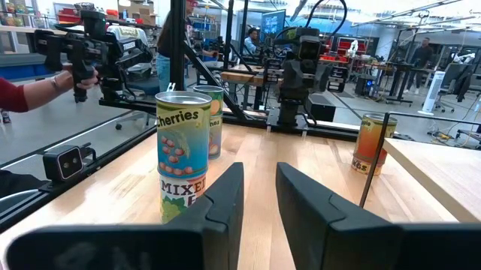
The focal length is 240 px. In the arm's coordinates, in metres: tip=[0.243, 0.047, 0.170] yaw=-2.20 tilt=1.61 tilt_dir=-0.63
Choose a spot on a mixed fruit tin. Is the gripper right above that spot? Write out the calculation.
Mixed fruit tin: pixel (177, 190)
Spot straight below the gripper: below the image
Gap right in the image: about -0.080 m
Gap up in the image: about 0.174 m
Image right, in the arm's axes = (cos(yaw), sin(yaw)) = (cos(-2.20), sin(-2.20)) = (-0.589, -0.808)
Image up, in the arm's axes = (-sin(yaw), cos(yaw)) = (0.808, -0.589)
Move = gap right * image right + gap up * image up = -0.080 * (-0.589, -0.808) + 0.174 * (0.808, -0.589) = (0.188, -0.038) m
Goal = tip + move = (0.243, 0.047) + (0.188, -0.038) = (0.431, 0.009) m
Distance to move = sqrt(0.188^2 + (-0.038)^2) = 0.192 m
Lined up (within 0.02 m)? 0.192 >= 0.02, so no
